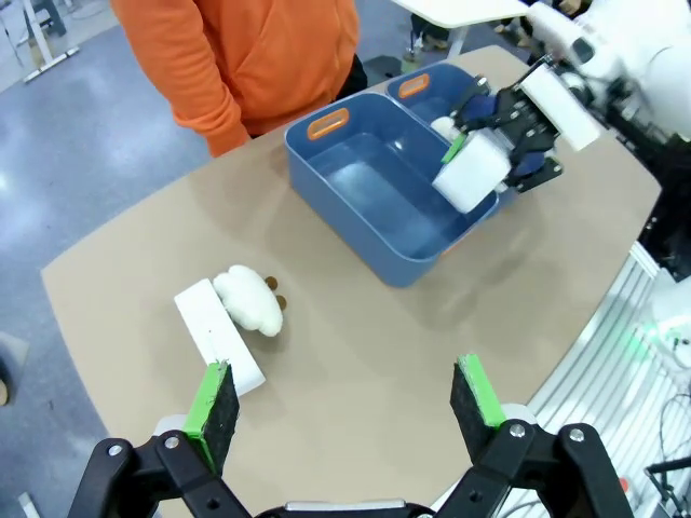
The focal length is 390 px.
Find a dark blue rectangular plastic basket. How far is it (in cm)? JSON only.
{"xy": [365, 161], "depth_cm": 63.3}
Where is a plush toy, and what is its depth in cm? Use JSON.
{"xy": [253, 307], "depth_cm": 45.2}
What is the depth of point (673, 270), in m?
1.548
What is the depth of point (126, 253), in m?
0.514
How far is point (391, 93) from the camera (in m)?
0.638
